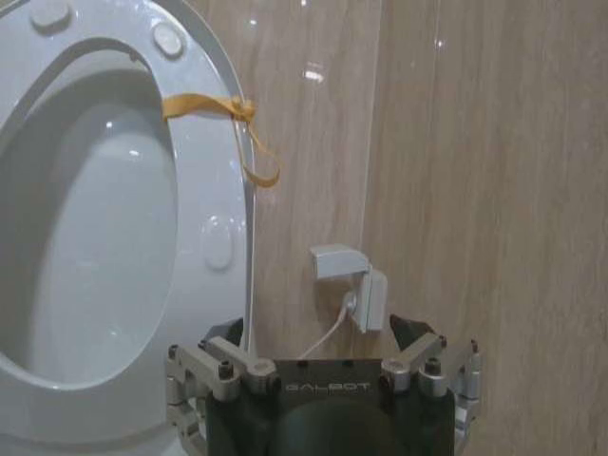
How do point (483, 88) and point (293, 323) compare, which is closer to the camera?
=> point (483, 88)
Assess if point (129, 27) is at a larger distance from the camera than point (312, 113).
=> no
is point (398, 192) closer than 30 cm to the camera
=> no
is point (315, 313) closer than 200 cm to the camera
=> yes
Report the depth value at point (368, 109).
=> 75.3 cm
